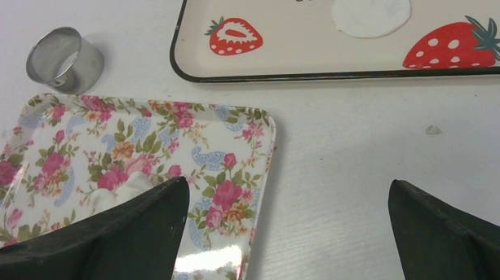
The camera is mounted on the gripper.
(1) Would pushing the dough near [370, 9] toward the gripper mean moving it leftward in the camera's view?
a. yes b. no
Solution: a
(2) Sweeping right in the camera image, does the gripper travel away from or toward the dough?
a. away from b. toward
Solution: b
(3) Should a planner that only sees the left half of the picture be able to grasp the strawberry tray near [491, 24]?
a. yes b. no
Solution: b
